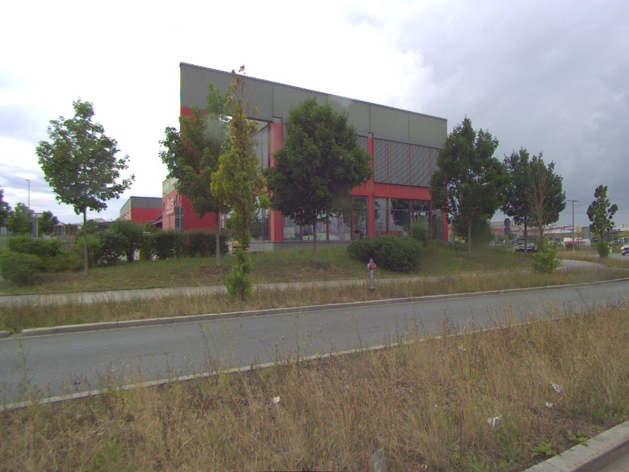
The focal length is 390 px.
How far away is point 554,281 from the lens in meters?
16.5

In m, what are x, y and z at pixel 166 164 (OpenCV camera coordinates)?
(-5.90, -2.75, 15.30)

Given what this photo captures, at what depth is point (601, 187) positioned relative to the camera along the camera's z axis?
33.1 m

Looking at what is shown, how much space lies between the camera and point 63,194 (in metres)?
14.0

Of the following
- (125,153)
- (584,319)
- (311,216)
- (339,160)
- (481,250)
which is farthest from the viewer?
(481,250)

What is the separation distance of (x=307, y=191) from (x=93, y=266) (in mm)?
10174

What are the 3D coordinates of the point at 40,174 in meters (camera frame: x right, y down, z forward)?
(-10.26, -2.21, 14.21)

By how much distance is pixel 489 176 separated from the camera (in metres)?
24.9

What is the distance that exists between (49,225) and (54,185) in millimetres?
68235

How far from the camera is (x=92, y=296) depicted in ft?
35.0

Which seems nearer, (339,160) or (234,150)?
(234,150)

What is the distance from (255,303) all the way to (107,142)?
929cm

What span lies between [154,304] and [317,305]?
4.28 meters

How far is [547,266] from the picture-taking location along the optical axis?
18.4 m

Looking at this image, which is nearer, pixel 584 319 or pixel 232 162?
pixel 584 319

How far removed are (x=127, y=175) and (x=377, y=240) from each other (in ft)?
40.8

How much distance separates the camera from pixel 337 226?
29858 millimetres

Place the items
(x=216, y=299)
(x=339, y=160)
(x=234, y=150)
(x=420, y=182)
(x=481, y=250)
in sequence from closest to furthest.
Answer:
(x=216, y=299)
(x=234, y=150)
(x=339, y=160)
(x=481, y=250)
(x=420, y=182)

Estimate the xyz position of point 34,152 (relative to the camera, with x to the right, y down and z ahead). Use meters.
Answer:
(-9.67, -2.79, 13.12)

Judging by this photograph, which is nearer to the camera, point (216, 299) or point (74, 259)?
point (216, 299)

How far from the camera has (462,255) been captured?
86.7 feet

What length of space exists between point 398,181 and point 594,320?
26.4 m

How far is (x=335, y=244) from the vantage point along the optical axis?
83.3ft
